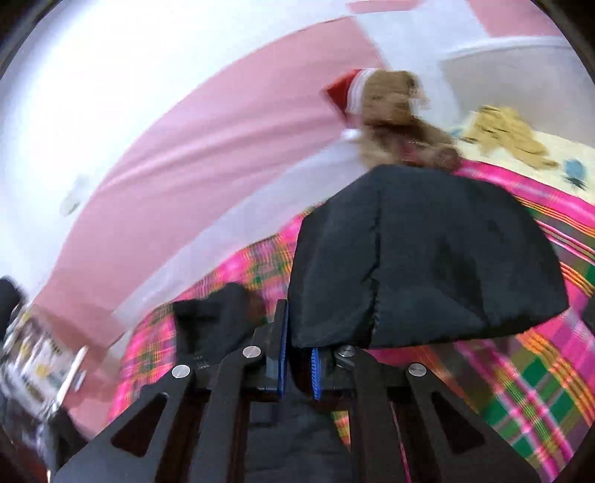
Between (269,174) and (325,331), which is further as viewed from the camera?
(269,174)

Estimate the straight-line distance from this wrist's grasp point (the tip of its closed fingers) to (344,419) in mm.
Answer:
233

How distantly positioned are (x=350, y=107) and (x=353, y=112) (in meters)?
0.022

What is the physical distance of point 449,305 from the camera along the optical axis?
8.7cm

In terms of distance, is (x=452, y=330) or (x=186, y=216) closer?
(x=452, y=330)

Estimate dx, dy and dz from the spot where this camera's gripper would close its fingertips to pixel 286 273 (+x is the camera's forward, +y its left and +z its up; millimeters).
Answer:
(495, 26, -30)

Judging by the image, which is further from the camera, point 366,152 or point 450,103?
point 450,103

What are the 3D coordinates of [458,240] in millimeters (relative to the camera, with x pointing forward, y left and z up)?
(97, -84, 5)

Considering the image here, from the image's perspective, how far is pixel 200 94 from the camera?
0.603 metres

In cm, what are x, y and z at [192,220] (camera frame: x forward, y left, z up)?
(79.0, 38.3, 10.5)

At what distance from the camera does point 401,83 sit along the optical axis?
18.51 inches

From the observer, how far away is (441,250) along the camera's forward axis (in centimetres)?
9.8

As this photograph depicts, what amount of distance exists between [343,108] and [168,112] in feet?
1.942

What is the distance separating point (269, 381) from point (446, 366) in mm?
275

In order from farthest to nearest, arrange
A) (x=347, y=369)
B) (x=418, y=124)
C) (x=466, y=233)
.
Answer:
(x=418, y=124), (x=466, y=233), (x=347, y=369)

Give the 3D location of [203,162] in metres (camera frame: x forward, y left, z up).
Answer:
(0.710, 0.320, 0.301)

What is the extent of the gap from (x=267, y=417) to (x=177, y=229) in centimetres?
74.2

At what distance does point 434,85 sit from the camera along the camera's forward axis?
65.6cm

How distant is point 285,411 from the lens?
0.267m

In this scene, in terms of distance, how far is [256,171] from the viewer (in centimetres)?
75.6

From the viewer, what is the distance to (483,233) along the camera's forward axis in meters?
0.092

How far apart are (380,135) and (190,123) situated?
623 mm

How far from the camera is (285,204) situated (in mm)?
821

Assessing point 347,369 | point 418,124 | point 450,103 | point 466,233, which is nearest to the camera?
point 347,369

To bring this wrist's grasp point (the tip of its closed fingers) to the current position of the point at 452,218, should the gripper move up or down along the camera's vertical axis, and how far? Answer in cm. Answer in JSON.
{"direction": "up", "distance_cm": 5.3}

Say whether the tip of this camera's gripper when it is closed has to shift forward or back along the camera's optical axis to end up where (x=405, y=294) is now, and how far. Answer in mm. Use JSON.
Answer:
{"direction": "back", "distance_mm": 35}

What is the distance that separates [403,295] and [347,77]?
683mm
